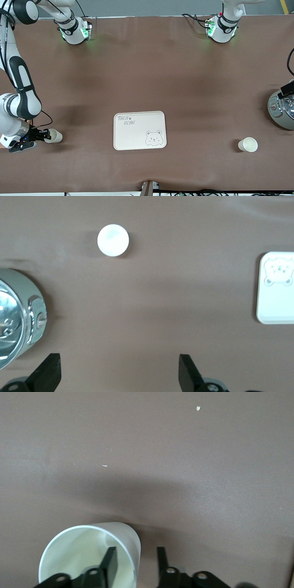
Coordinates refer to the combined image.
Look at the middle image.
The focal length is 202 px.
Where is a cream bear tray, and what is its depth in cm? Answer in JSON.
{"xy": [276, 297], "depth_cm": 61.8}
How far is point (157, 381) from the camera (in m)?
0.622
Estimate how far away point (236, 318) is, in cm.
62.1
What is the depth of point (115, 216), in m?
0.571
